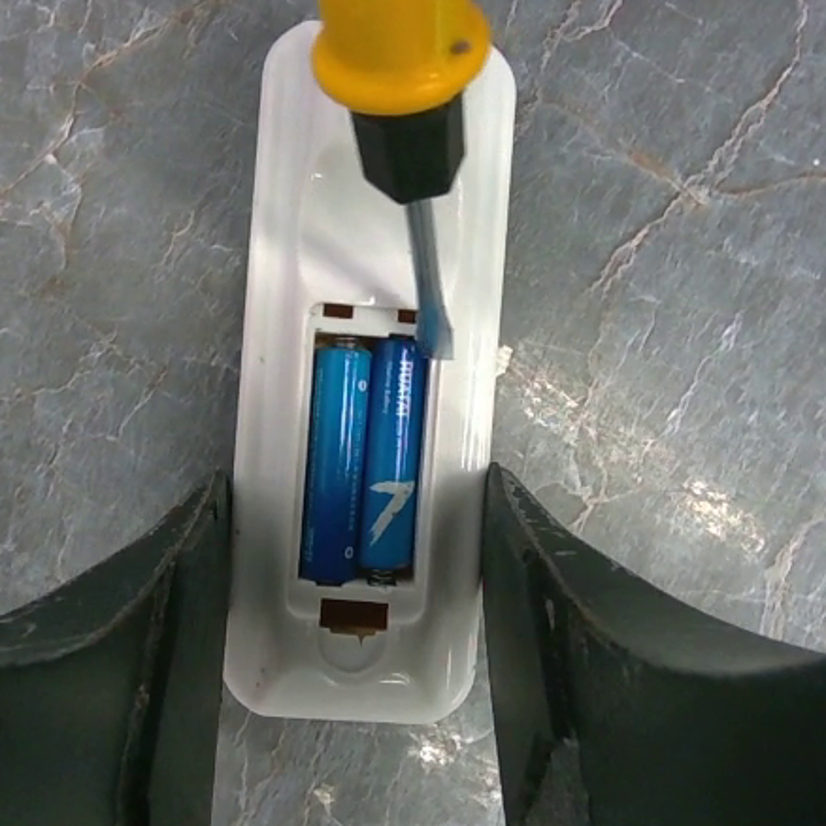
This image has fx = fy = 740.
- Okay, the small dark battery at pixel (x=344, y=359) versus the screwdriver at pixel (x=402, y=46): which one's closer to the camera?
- Going with the screwdriver.
